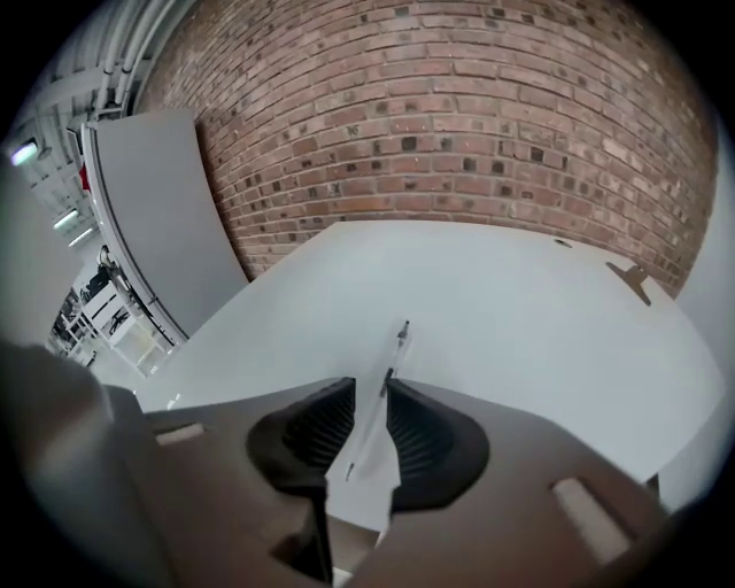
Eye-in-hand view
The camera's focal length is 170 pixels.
- Hey, which is nearer the camera, point x=286, y=177 or the pen at x=394, y=357?
- the pen at x=394, y=357
- What's the depth to point x=248, y=383?
- 15.4 cm
- How far away from the viewer does point x=501, y=232 sit?
- 41.4 cm
- Looking at this photo, what's the depth of point x=416, y=438?
- 6.8 cm
